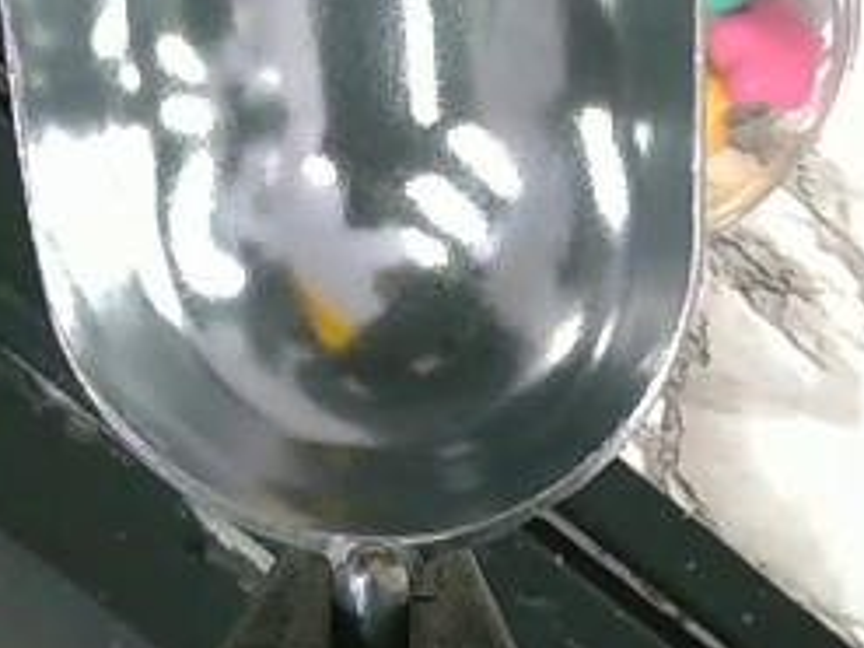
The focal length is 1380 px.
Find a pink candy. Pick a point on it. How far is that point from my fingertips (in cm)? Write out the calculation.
Where the fingertips would meet: at (386, 571), depth ≈ 14.9 cm
Pink candy: at (764, 47), depth ≈ 28.5 cm
Ahead = object depth − fingertip depth = 28.5 − 14.9 = 13.6 cm
Right of the fingertips ≈ 7.3 cm
Down from the fingertips ≈ -9.0 cm
Straight-line distance = √(ahead² + right² + down²) = √(13.6² + 7.3² + (-9.0)²) = 17.9 cm
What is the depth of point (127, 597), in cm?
42.7
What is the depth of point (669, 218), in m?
0.125
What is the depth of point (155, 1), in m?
0.125
